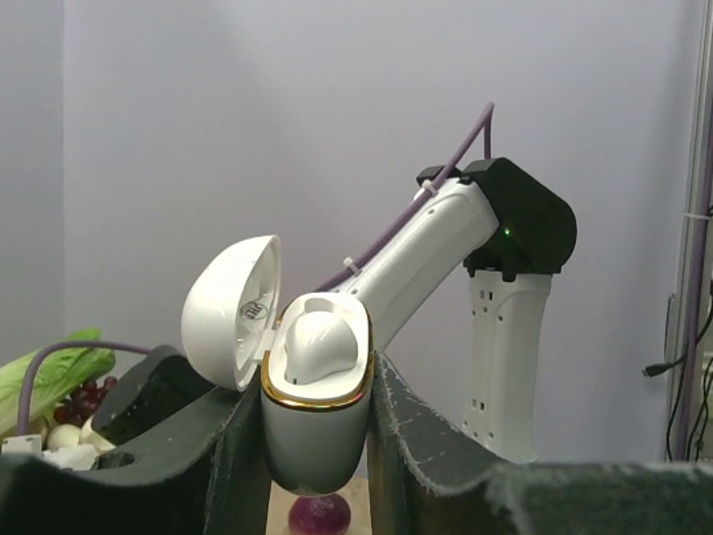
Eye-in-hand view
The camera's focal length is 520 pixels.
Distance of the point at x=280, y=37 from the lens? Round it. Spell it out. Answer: Thirty-three inches.
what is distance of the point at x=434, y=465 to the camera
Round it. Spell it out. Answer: Three inches.
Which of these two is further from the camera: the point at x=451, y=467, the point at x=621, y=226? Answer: The point at x=621, y=226.
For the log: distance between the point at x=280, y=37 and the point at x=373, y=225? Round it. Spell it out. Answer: Thirteen inches.
